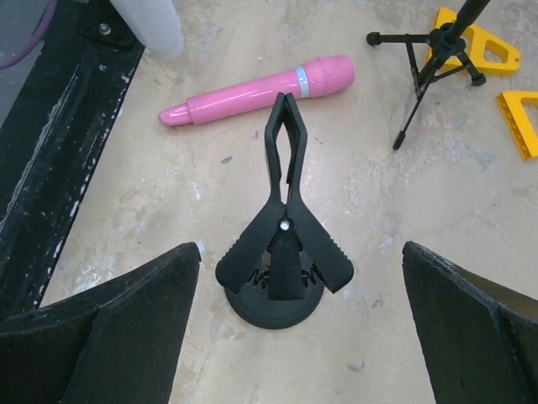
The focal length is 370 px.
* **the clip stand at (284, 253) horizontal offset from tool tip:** left 0.5 centimeters
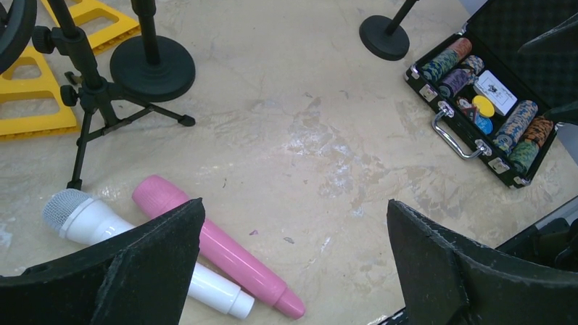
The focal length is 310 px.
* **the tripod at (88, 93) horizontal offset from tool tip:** left 21.6 centimeters
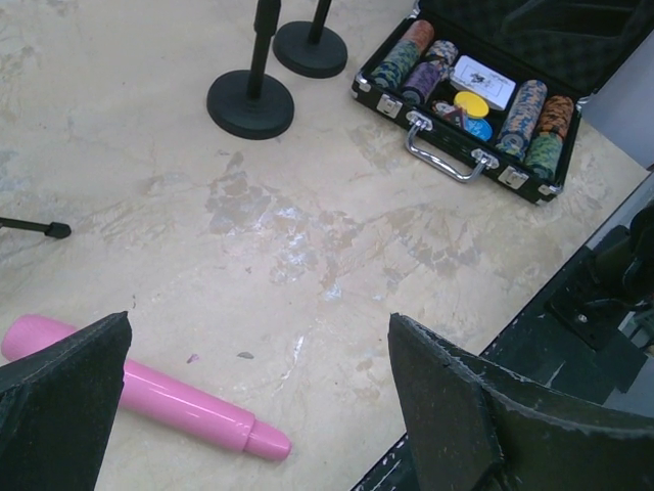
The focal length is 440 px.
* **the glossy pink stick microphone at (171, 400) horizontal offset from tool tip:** left 7.7 centimeters
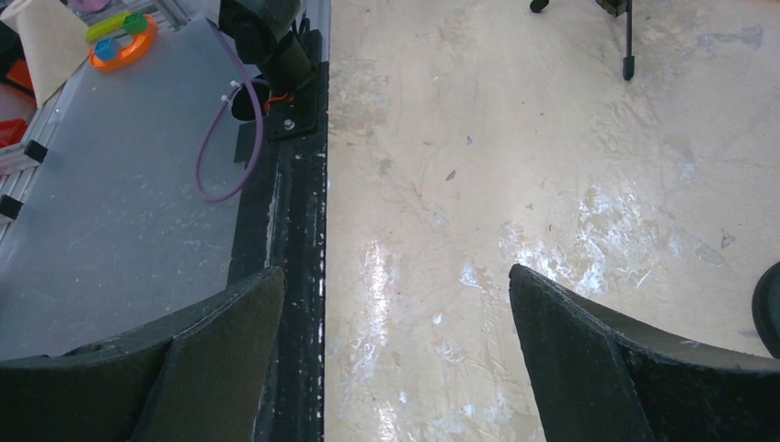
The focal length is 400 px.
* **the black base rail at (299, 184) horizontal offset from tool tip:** left 11.2 centimeters
